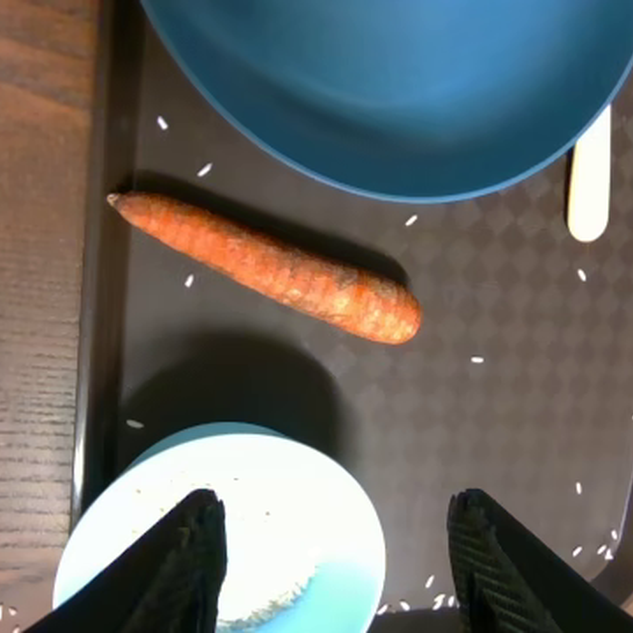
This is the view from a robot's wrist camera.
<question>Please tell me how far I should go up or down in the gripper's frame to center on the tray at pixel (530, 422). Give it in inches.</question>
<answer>It's 4.1 inches down in the gripper's frame.</answer>
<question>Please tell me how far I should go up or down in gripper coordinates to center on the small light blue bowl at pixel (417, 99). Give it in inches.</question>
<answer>You'd move 1.9 inches up.</answer>
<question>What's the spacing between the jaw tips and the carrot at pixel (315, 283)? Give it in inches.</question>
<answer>My estimate: 5.3 inches.</answer>
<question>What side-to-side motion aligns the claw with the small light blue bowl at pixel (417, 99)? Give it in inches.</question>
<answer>Looks like 1.4 inches right.</answer>
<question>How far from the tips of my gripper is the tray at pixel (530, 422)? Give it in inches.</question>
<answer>Roughly 8.7 inches.</answer>
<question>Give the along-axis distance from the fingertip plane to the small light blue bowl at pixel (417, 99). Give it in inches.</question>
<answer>7.5 inches more.</answer>
